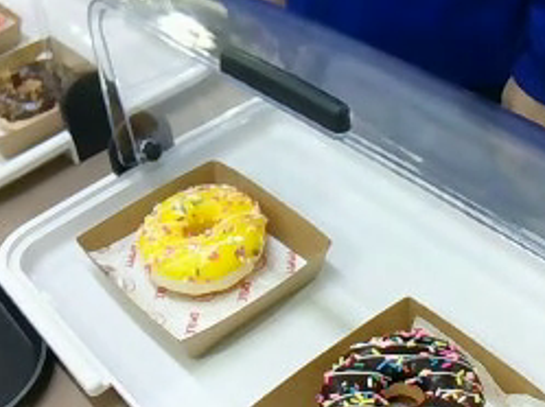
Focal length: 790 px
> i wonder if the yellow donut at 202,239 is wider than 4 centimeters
yes
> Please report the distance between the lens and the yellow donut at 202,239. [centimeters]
54.4 centimeters
